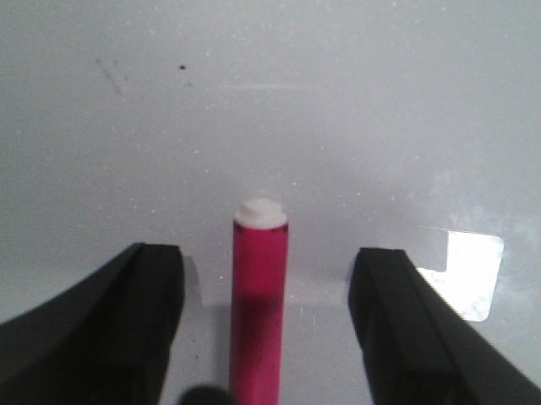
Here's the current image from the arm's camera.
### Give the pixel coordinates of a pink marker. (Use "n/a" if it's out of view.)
(258, 304)

